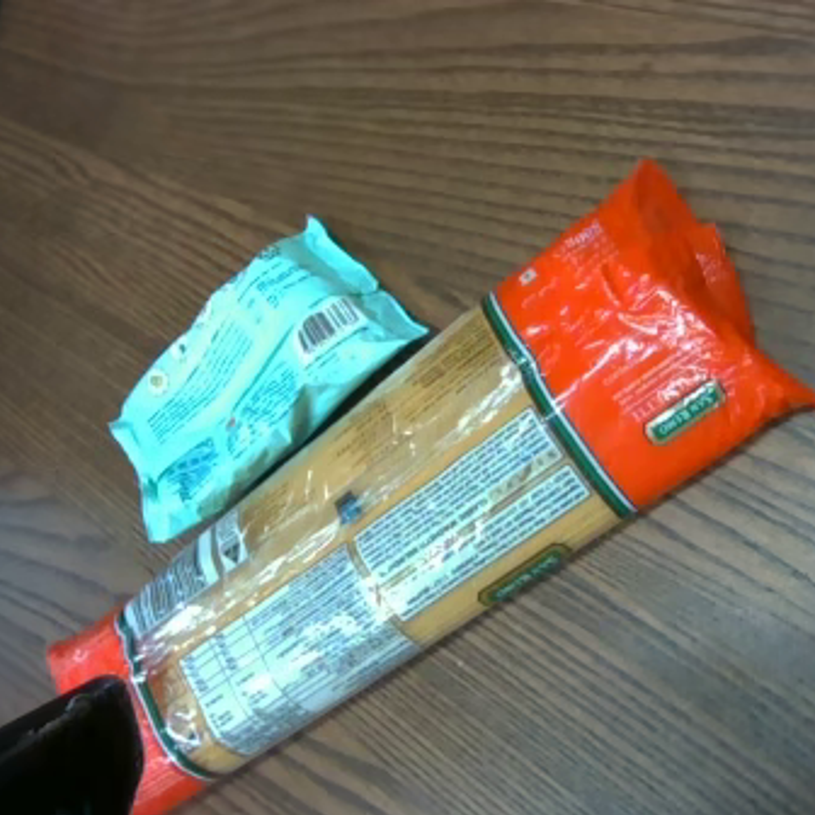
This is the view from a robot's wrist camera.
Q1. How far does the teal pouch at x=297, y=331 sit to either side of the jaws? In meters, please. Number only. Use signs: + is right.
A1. -0.082

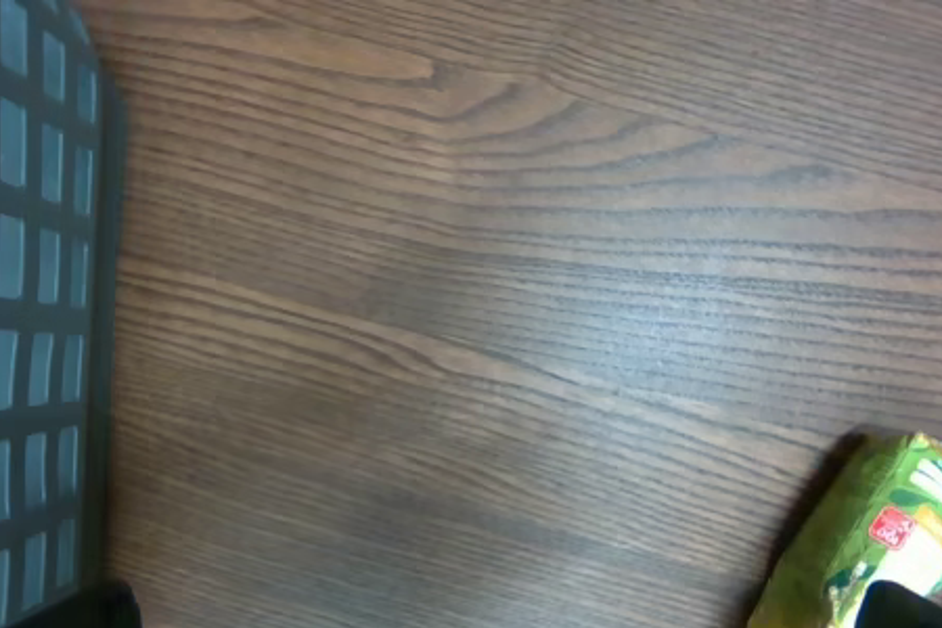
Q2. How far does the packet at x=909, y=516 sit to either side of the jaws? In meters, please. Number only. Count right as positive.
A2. 0.166

